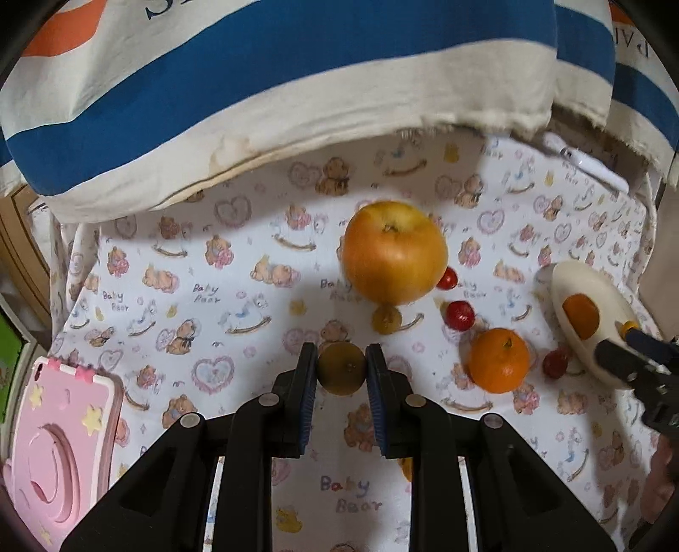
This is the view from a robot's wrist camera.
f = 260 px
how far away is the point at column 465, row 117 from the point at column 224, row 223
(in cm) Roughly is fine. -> 21
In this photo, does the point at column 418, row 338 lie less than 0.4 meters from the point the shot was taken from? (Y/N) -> Y.
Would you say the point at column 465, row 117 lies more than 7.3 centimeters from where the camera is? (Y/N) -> Y.
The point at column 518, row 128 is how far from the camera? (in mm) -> 87
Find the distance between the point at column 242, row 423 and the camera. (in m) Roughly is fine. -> 0.06
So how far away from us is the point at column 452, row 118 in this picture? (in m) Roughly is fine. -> 0.11
